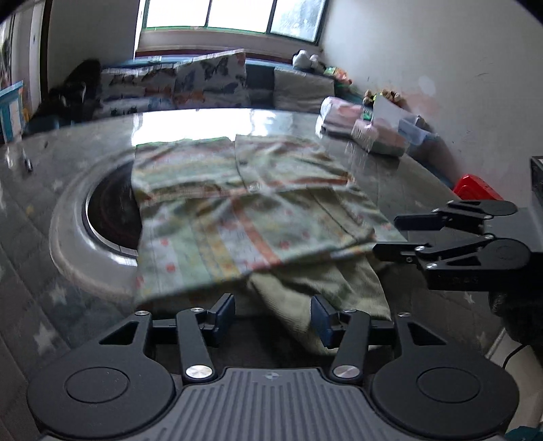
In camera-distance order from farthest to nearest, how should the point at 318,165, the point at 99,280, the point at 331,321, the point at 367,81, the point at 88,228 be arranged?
the point at 367,81, the point at 318,165, the point at 88,228, the point at 99,280, the point at 331,321

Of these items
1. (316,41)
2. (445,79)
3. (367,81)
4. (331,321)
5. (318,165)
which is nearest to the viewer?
(331,321)

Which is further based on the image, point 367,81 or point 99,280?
point 367,81

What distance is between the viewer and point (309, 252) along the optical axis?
0.220 m

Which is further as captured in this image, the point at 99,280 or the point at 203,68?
the point at 203,68

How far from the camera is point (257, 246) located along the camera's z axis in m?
0.221

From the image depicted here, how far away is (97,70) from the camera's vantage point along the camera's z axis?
1114 millimetres

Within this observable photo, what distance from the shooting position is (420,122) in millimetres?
1465

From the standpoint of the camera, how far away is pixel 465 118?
1.247 meters

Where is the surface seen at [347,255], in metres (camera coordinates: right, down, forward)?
(0.069, 0.016, 0.230)

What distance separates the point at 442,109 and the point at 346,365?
2.090 m

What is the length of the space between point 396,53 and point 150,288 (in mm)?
2477

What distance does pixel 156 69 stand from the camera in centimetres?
132.3

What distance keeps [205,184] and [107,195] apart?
129 mm

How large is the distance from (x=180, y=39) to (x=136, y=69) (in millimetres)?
830

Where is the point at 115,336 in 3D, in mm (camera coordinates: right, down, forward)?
(-55, 34, 71)

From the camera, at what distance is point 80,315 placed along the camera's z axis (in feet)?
0.488

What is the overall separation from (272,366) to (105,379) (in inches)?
5.18

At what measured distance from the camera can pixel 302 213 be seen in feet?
0.892

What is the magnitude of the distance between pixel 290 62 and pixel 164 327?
2637 millimetres

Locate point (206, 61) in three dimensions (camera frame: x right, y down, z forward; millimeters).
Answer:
(-487, -1292, 1454)

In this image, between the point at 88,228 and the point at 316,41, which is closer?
the point at 88,228

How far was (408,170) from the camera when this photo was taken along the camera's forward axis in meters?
0.510
